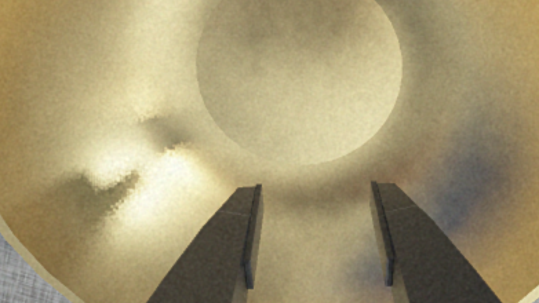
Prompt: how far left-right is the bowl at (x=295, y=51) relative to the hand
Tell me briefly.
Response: Probably 6 mm left.

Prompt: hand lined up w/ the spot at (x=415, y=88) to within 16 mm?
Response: no

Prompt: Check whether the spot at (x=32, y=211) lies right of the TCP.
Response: no

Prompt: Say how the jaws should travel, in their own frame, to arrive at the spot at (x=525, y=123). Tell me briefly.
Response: Go 58 mm right, 5 mm up and 28 mm forward.

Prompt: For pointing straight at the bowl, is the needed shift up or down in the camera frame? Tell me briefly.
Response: Up, in the camera frame.

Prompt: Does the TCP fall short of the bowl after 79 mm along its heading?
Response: no

